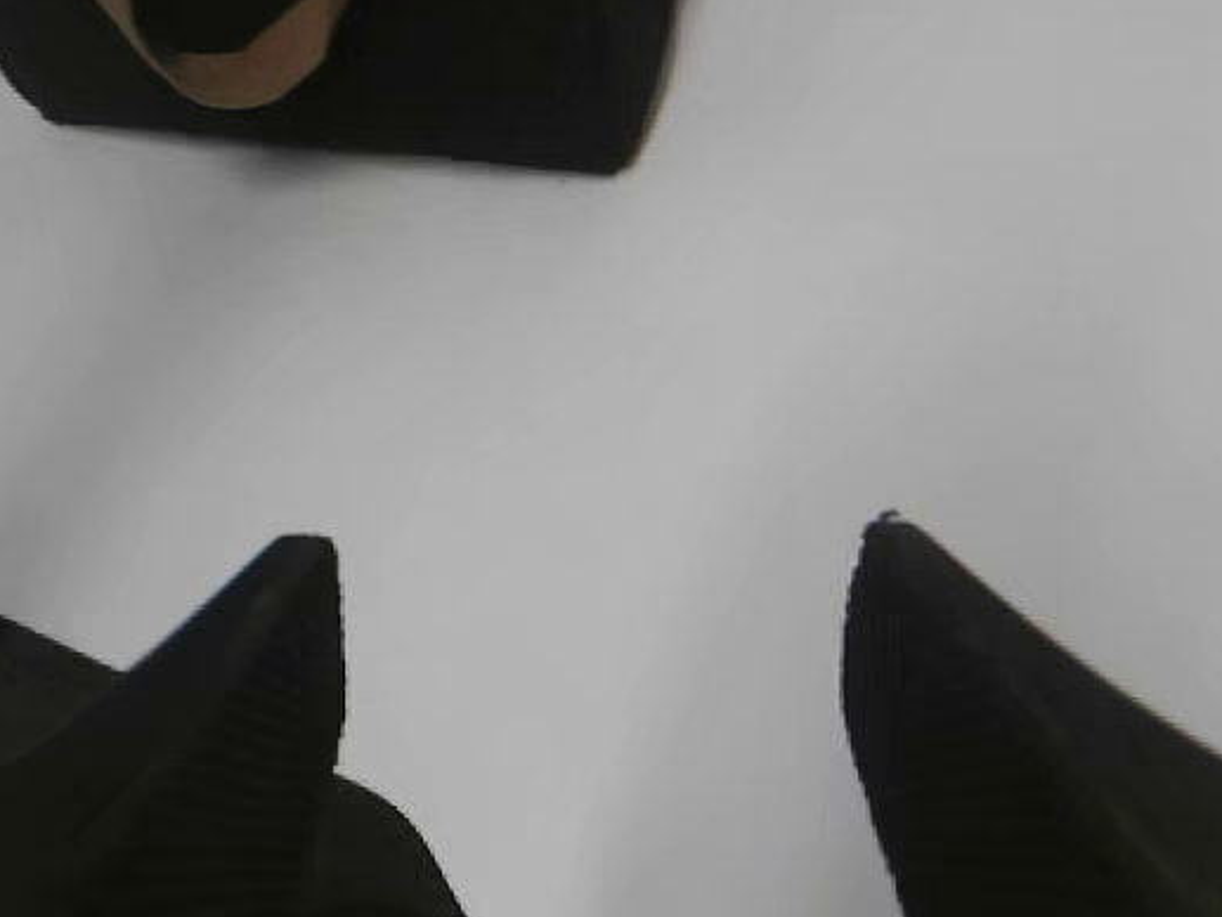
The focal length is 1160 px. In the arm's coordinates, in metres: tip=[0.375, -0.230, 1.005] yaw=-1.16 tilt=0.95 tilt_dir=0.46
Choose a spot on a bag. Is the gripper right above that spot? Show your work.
Bag: at (483, 24)
Spot straight below the gripper: (645, 890)
Offset right in the image ≈ -0.043 m
Offset up in the image ≈ 0.254 m
Image right, in the arm's axes = (cos(yaw), sin(yaw)) = (cos(-1.16), sin(-1.16)) = (0.399, -0.917)
Image up, in the arm's axes = (-sin(yaw), cos(yaw)) = (0.917, 0.399)
Move = offset right · image right + offset up · image up = -0.043 · (0.399, -0.917) + 0.254 · (0.917, 0.399) = (0.216, 0.141) m
Goal = tip + move = (0.375, -0.230) + (0.216, 0.141) = (0.591, -0.089) m
Distance to move = √(0.216² + 0.141²) = 0.258 m
Lined up (within 0.02 m)? 0.258 ≥ 0.02, so no
